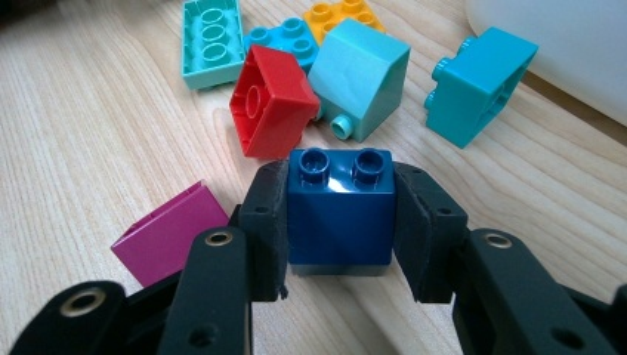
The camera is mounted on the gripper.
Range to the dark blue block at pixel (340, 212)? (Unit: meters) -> Around 0.091 meters.
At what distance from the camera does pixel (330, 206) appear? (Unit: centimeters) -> Around 9.1 centimeters.
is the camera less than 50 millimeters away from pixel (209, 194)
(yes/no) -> no
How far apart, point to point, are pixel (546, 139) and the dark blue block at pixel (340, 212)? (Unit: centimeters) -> About 9.8 centimeters.
